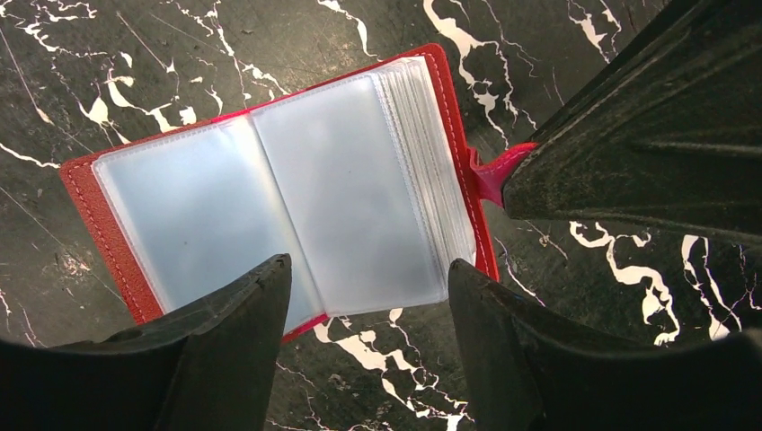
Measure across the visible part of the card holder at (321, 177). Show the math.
Physical size ≈ 13.9 cm
Edges: (115, 276), (467, 162)
Apparent size = sqrt((467 - 115)^2 + (276 - 162)^2) = 370 px
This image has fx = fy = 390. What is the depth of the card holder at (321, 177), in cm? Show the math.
Depth = focal length * physical size / apparent size = 390 * 13.9 / 370 = 14.7 cm
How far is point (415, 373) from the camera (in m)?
0.210
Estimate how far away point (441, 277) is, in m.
0.156
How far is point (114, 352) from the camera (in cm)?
5.3
